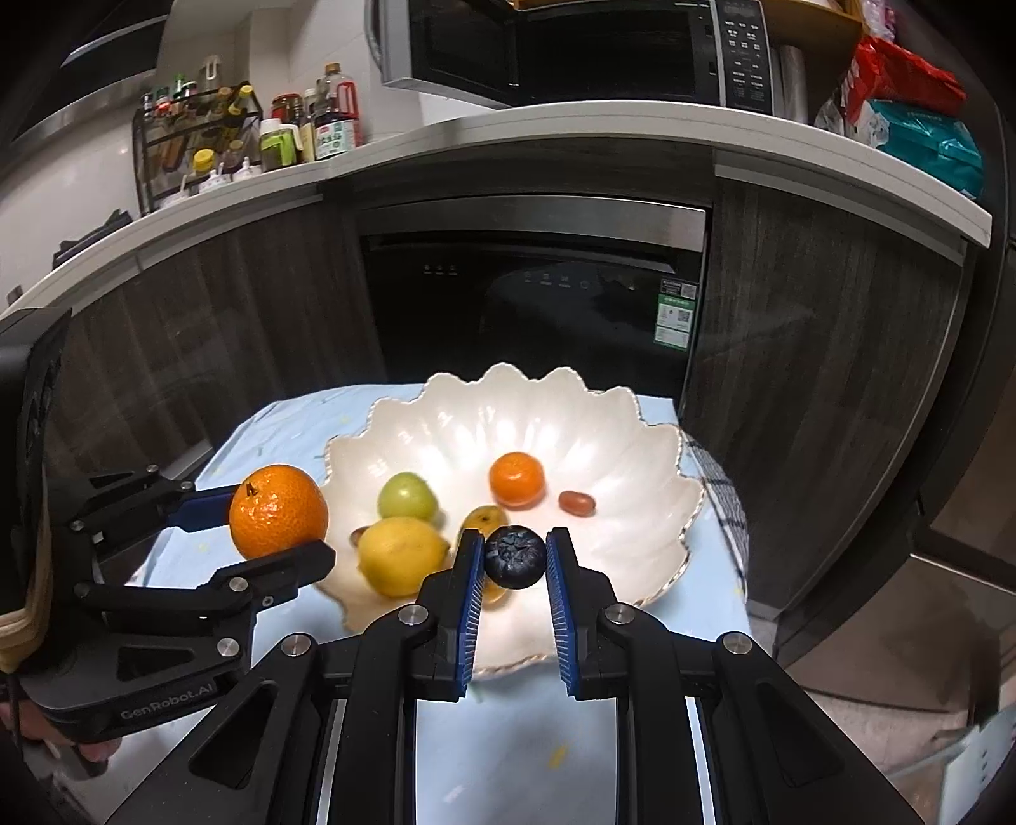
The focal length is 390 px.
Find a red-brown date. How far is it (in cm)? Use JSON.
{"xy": [576, 502], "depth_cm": 30.0}
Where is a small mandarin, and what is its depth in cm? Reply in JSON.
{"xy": [516, 480], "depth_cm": 30.0}
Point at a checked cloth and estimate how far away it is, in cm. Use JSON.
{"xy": [721, 501], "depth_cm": 31.3}
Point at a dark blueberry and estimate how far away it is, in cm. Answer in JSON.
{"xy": [514, 557], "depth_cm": 11.4}
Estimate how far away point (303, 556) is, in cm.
12.9
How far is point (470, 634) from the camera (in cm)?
8.2
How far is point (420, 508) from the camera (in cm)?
27.7
